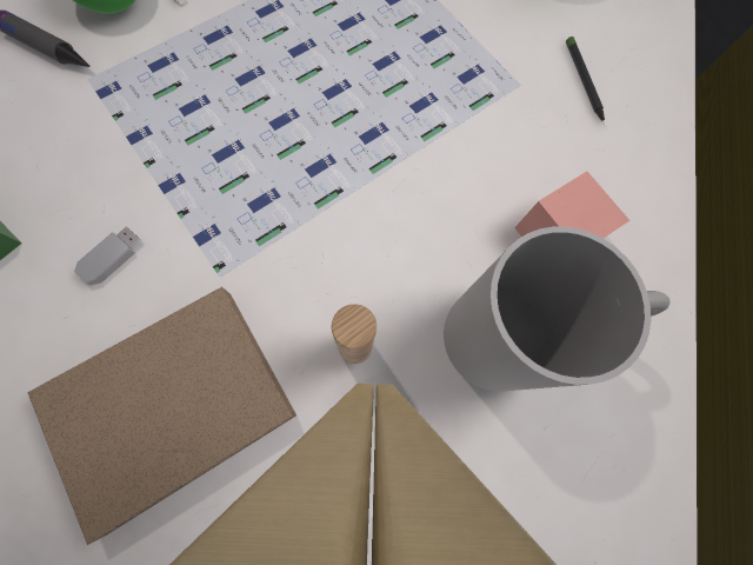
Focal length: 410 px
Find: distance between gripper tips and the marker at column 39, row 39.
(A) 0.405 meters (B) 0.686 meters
A
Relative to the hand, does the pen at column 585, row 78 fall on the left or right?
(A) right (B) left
A
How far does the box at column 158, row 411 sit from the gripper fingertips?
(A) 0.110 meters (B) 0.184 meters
B
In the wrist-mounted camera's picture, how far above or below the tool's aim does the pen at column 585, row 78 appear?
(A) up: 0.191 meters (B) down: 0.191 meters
A
